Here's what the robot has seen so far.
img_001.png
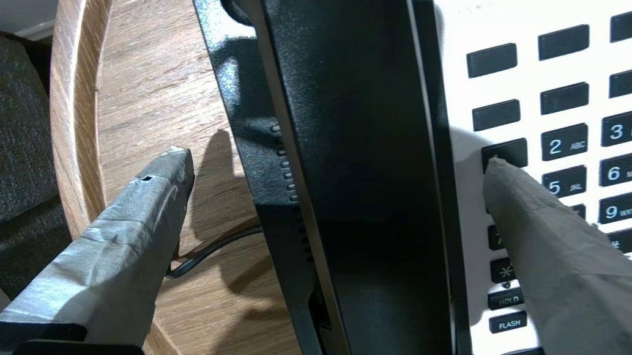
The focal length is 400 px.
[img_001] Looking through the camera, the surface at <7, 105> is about 54.0 centimeters away.
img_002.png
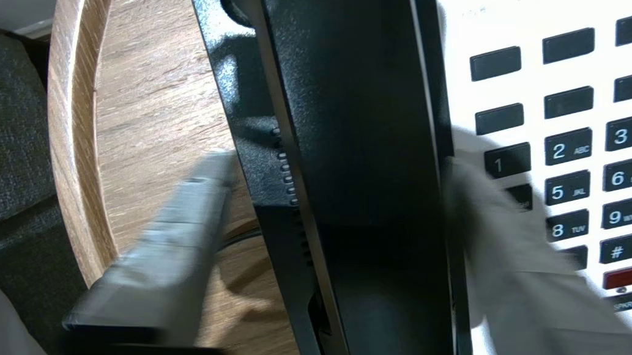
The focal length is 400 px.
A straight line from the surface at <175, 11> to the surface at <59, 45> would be 4.9 centimeters long.
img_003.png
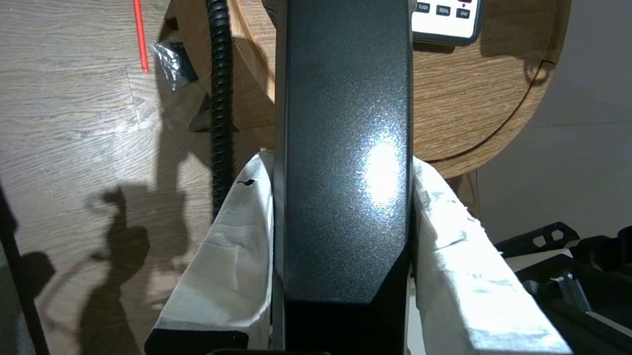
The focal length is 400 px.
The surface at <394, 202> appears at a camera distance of 9.6 centimeters.
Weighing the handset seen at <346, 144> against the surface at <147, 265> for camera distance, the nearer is the handset seen at <346, 144>.
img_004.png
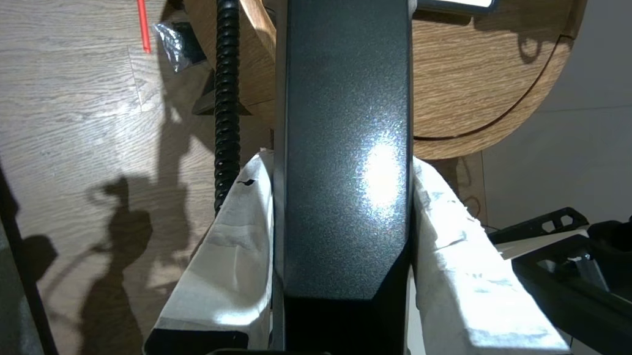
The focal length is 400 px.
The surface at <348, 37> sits 9.9 centimeters from the camera.
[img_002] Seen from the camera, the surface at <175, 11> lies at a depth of 16.1 centimeters.
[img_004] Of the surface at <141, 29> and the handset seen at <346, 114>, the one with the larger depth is the surface at <141, 29>.
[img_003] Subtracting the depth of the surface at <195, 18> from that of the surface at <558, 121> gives 58.8 centimeters.
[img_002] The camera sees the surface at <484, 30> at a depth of 13.1 centimeters.
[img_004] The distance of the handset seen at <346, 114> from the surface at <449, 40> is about 31.7 centimeters.
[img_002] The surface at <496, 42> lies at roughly 13.2 centimeters from the camera.
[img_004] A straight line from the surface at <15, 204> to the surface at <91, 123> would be 20.2 centimeters long.
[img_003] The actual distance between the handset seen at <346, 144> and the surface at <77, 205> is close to 82.8 centimeters.
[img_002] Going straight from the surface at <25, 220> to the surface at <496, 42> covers 61.7 centimeters.
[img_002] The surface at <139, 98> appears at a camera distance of 16.9 centimeters.
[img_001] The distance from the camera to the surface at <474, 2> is 12.4 centimeters.
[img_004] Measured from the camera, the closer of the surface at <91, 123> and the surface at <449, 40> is the surface at <449, 40>.
